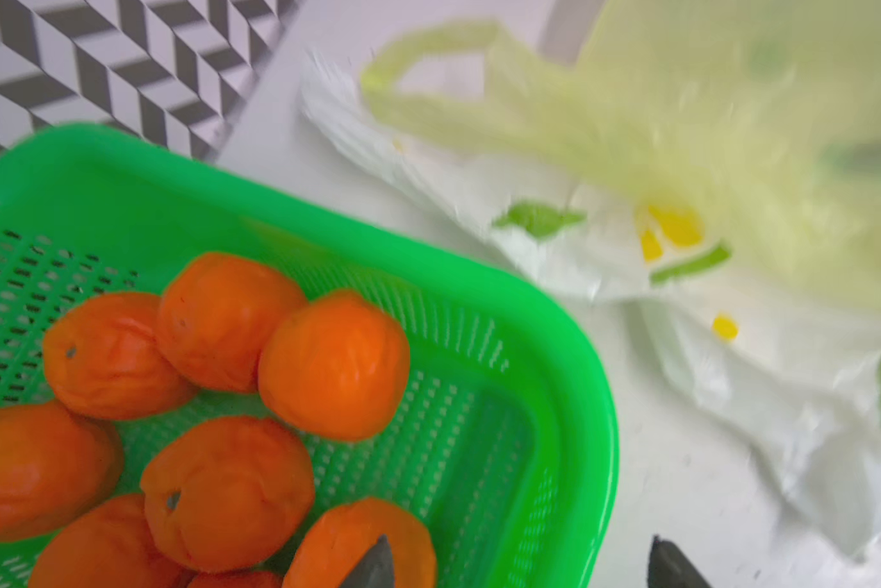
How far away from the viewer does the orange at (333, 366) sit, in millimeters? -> 195 millimeters, roughly.
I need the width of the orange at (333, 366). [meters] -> 0.067 meters wide.
